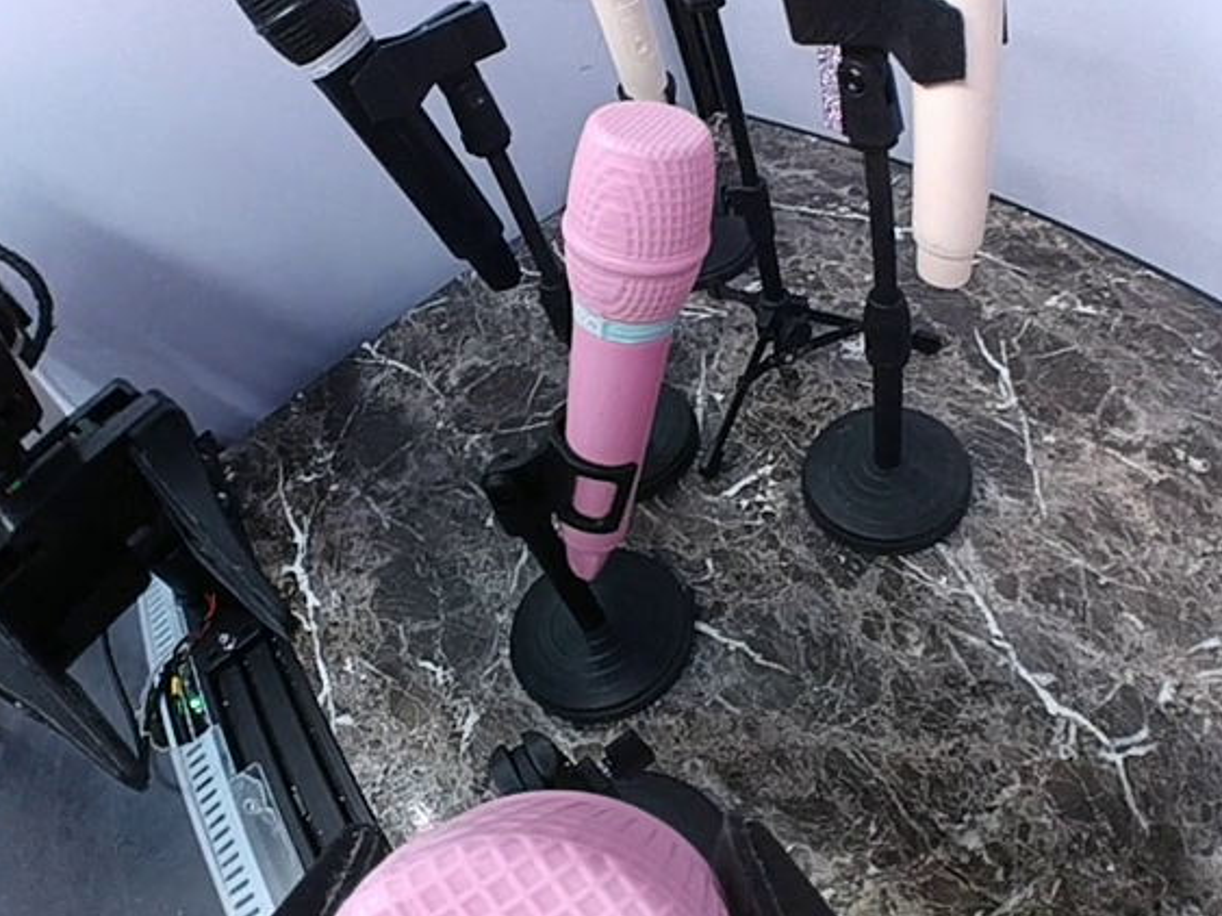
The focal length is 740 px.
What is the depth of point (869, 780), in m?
0.334
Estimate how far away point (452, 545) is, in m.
0.529
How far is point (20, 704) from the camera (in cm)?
16.7
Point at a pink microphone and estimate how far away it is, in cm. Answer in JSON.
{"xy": [639, 220], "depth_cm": 19.4}
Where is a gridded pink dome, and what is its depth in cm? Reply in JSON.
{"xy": [548, 895], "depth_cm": 5.3}
